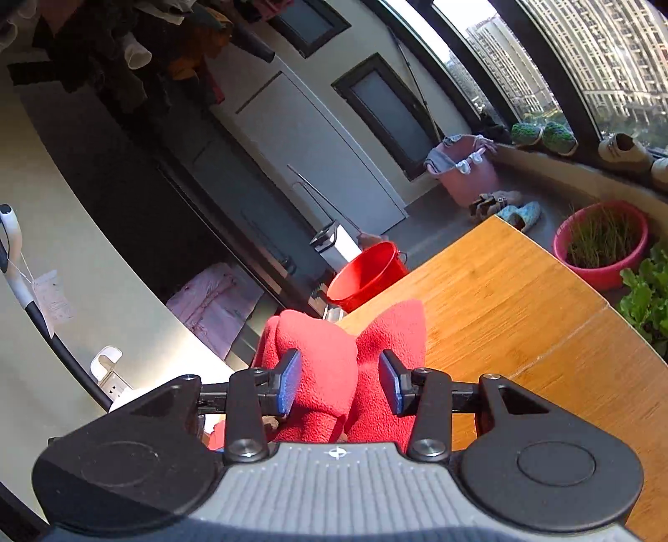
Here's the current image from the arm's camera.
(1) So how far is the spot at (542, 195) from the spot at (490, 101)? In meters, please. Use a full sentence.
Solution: In the real scene, the spot at (542, 195) and the spot at (490, 101) are separated by 0.59 m, point to point.
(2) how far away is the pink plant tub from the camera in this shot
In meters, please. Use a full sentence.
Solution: Measured from the camera, the pink plant tub is 0.65 m away.
